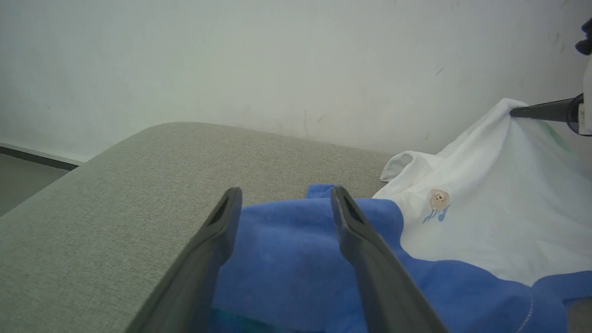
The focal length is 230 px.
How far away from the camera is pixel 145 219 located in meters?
0.223

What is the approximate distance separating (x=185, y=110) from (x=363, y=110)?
46.2cm

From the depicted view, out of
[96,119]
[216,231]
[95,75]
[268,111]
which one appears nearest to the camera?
[216,231]

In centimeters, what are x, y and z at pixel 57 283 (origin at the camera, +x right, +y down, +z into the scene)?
(-18.6, 9.6, 17.0)

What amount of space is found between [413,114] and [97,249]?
0.538 metres

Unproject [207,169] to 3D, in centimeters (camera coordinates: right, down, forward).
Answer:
(-11.1, 0.9, 29.9)

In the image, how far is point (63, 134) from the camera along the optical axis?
814 mm

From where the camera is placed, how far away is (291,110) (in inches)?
21.24

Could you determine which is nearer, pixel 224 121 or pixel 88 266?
pixel 88 266

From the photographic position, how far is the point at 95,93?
65.7 centimetres

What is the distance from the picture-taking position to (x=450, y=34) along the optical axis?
37.9cm

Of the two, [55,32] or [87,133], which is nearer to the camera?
[55,32]

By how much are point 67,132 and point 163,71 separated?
564 mm

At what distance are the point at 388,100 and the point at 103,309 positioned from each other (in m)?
0.514

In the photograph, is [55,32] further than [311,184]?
Yes

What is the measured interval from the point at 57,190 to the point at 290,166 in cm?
29.1

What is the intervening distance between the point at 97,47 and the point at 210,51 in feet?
1.072

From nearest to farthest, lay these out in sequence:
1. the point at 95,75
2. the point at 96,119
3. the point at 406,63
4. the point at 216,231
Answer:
the point at 216,231, the point at 406,63, the point at 95,75, the point at 96,119

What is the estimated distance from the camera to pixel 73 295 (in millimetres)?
163

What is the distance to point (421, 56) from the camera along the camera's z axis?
1.344ft

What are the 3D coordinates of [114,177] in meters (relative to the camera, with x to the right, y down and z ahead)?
(-0.225, 0.019, 0.283)

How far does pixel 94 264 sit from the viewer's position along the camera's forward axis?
0.184 m

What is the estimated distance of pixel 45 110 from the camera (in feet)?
2.506
